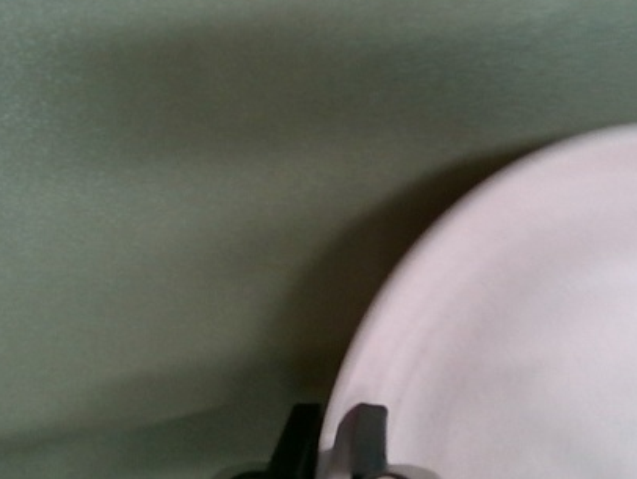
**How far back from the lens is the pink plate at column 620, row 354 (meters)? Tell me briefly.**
It's about 0.167 metres away.

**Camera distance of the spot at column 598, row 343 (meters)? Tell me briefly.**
I'd estimate 0.166 metres.

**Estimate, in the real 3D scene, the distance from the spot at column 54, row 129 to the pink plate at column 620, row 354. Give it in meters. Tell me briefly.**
Just about 0.158 metres.

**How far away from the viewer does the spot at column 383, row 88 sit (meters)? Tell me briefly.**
The spot at column 383, row 88 sits about 0.150 metres away.

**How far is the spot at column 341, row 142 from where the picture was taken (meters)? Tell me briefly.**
That's 0.151 metres.

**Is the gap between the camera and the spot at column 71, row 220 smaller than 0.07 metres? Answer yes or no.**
No

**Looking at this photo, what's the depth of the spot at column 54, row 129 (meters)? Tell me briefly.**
Around 0.140 metres.

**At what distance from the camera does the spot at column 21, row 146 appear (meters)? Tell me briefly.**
Estimated at 0.139 metres.

